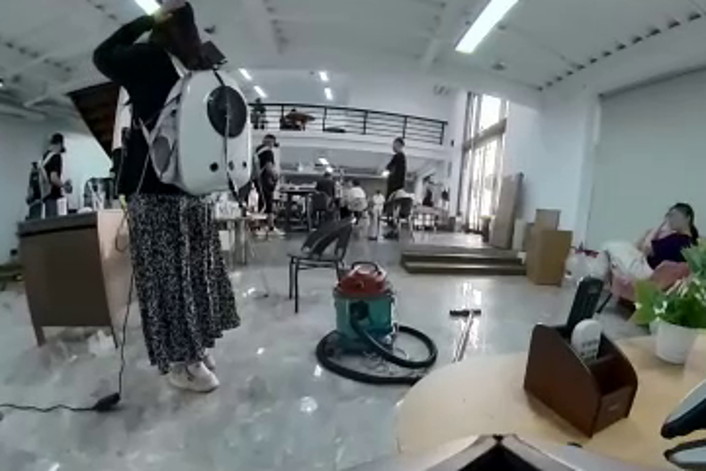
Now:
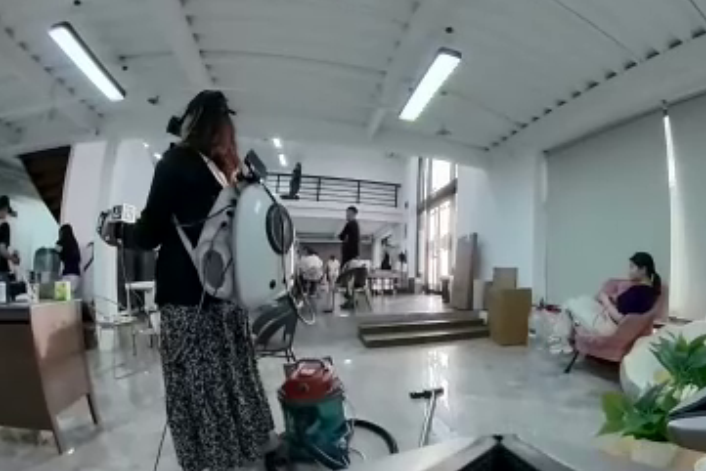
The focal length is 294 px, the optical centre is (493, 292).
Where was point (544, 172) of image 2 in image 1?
[598, 116]
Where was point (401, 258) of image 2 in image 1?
[444, 196]
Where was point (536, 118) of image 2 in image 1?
[594, 60]
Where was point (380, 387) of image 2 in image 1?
[421, 304]
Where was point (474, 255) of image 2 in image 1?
[518, 194]
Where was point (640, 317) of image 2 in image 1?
[676, 265]
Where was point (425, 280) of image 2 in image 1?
[465, 219]
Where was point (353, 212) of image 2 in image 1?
[400, 144]
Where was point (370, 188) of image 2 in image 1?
[417, 124]
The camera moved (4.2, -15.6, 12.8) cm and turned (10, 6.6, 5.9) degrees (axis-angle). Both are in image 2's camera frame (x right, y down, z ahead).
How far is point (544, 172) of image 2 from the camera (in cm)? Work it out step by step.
Match in image 1: (598, 116)
Lens distortion: too large to triangulate
Estimated depth ≈ 375.1 cm
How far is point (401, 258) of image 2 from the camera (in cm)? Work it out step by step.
Match in image 1: (444, 196)
Lens distortion: small
Without the rotation = (444, 196) rotated by (-10, -6.6, -5.9) degrees = (404, 256)
Parallax in x = 404 - 401 = 3 px, too small to triangulate
Estimated depth ≈ 561.1 cm
